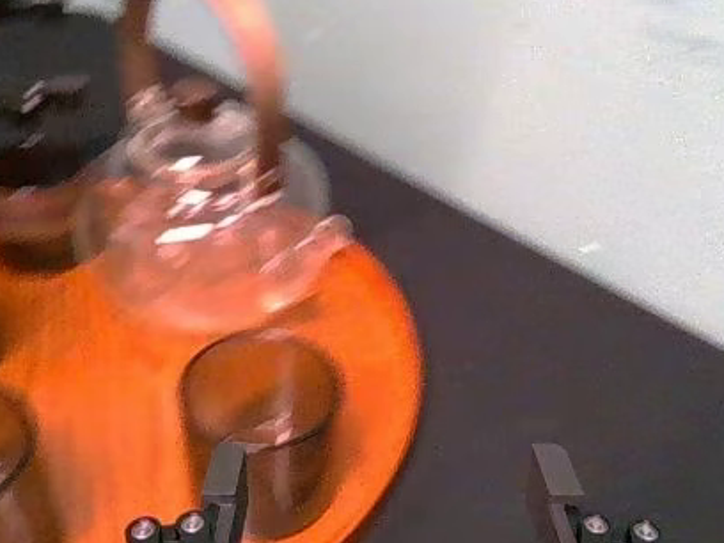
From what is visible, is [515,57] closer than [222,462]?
No

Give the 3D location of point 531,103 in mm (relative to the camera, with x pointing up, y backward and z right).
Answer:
(112, -462, 113)

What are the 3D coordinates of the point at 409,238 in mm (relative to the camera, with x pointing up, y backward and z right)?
(23, -480, 32)

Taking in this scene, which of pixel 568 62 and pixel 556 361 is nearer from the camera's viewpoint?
pixel 556 361

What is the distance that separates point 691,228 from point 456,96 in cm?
18.8

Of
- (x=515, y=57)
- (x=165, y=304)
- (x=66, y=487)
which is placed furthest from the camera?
(x=515, y=57)

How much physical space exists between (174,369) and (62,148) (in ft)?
0.568

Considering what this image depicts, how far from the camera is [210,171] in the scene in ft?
1.150

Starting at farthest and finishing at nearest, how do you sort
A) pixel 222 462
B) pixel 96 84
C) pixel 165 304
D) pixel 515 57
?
pixel 96 84 > pixel 515 57 > pixel 165 304 > pixel 222 462

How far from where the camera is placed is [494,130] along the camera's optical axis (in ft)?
1.619

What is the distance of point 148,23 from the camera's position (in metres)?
0.381

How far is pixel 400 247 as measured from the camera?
0.469m

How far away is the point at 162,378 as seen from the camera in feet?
1.181

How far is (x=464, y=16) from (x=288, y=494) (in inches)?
13.51

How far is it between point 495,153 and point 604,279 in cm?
11.6

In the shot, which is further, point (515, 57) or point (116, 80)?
point (116, 80)

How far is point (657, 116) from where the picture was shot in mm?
401

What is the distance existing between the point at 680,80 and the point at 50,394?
0.373m

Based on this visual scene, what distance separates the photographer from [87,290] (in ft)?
1.355

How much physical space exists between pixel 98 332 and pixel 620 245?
0.324 m

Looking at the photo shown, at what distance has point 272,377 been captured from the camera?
0.318 m

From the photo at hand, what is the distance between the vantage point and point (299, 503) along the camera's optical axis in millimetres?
281

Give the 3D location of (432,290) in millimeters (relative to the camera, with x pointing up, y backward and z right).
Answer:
(-11, -434, 43)
